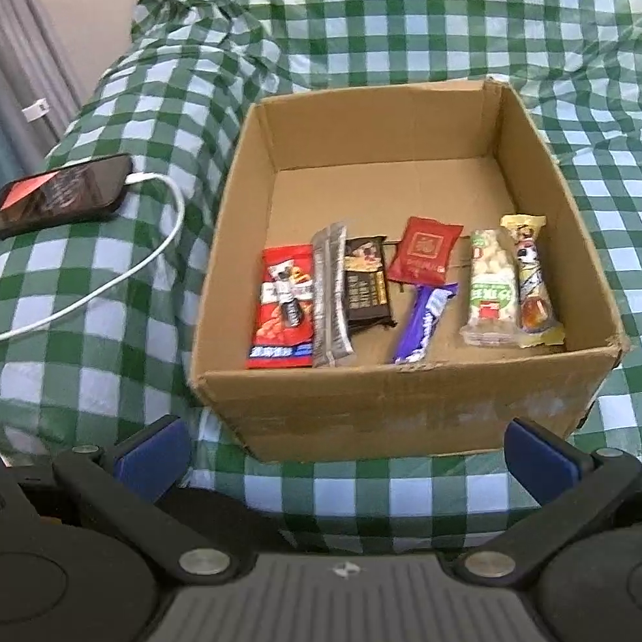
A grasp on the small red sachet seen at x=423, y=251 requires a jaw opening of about 1.9 inches.
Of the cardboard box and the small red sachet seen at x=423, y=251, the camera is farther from the cardboard box.
